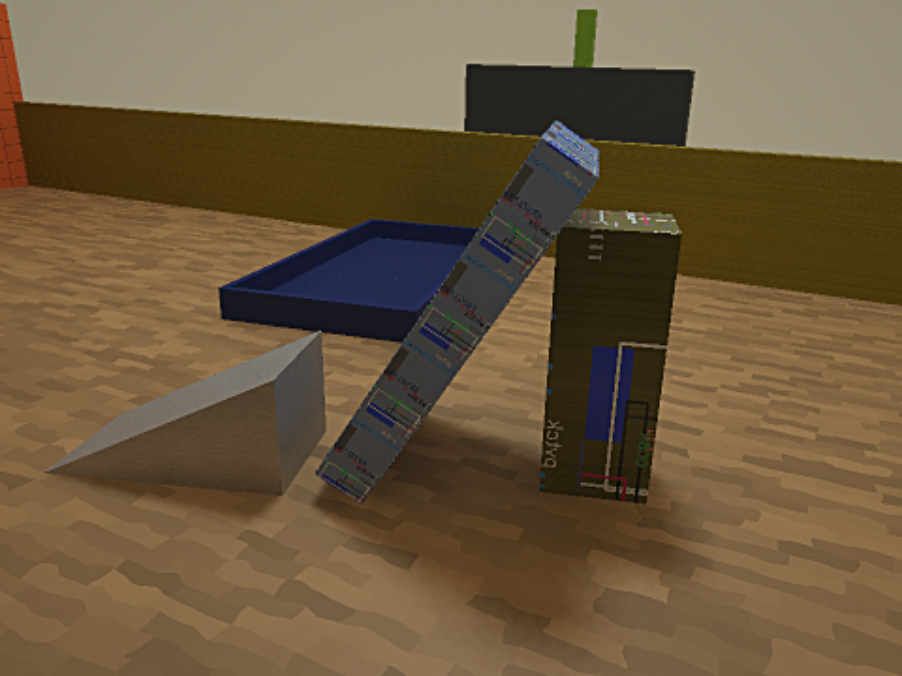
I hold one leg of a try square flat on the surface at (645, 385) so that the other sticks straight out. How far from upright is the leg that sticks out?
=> 90°
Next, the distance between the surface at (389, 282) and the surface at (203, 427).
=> 40.4 cm
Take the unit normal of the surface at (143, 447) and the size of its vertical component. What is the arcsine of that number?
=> 0°
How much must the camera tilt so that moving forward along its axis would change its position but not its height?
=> 21°
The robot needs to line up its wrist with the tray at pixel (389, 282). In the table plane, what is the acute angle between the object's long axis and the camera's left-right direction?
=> 73°
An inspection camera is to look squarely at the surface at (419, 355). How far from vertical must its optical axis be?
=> 90°
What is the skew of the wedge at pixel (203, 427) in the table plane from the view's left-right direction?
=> 9°
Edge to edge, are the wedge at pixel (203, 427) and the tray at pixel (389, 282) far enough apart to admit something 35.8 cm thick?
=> Nope
